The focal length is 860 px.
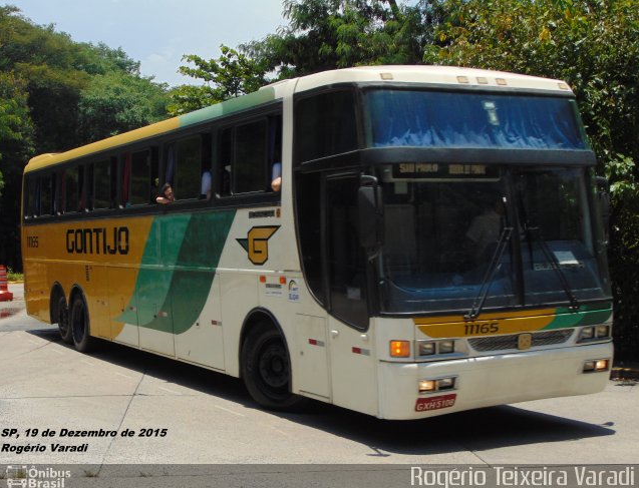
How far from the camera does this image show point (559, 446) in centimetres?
777

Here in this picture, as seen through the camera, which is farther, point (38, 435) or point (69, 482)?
point (38, 435)

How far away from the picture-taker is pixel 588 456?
291 inches

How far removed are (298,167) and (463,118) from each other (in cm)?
173

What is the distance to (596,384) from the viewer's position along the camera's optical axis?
26.7 feet

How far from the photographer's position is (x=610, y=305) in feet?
26.8

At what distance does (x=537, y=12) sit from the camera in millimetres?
13260

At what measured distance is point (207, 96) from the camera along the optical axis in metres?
33.0

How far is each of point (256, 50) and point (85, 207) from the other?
15.2 m

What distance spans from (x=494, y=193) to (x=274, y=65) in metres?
19.8

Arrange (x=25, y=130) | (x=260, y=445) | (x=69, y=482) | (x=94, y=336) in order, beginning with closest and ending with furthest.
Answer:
(x=69, y=482) < (x=260, y=445) < (x=94, y=336) < (x=25, y=130)

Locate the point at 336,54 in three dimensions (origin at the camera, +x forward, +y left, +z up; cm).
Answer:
(2498, -49, 550)

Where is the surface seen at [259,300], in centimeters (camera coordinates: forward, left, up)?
(941, 66, -61)

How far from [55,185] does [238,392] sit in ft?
23.1

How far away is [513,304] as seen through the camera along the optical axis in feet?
25.1

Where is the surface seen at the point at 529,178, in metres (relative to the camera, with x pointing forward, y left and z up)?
(7.93, -1.93, 0.60)

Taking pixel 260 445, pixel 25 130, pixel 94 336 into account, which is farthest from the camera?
pixel 25 130

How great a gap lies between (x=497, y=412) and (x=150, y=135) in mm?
6183

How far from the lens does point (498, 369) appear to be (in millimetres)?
7540

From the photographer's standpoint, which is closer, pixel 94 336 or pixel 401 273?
pixel 401 273

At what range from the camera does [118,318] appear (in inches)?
527

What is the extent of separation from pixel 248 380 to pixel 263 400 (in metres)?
0.34
